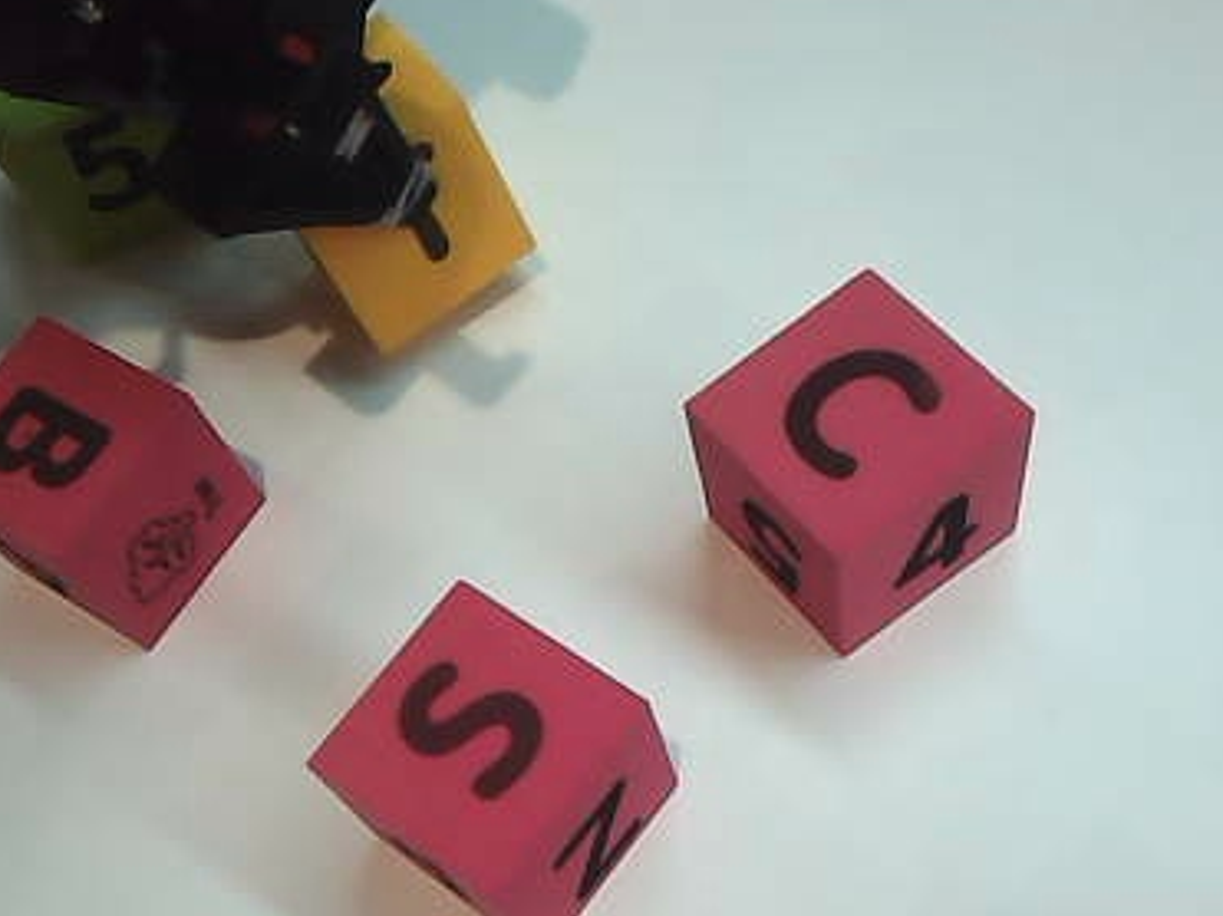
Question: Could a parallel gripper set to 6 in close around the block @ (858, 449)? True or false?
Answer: true

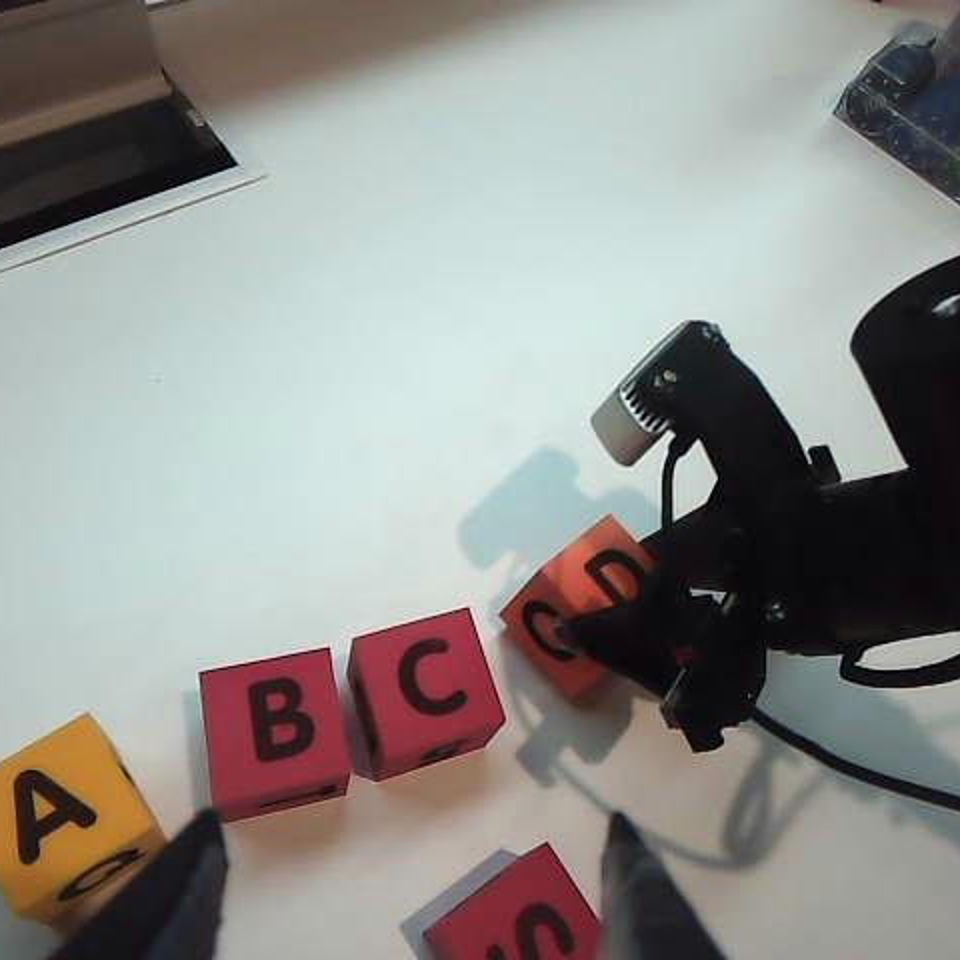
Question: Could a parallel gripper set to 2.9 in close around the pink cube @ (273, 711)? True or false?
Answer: true

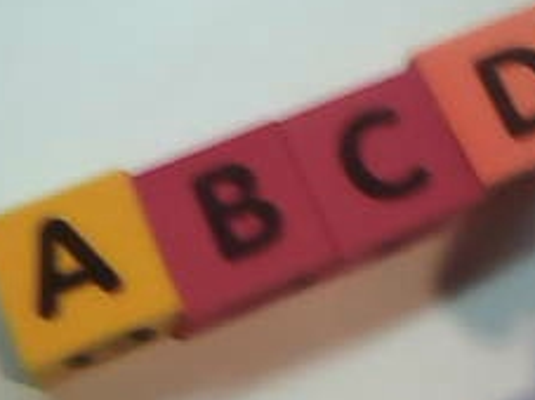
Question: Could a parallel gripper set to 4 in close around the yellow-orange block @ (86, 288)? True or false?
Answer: true

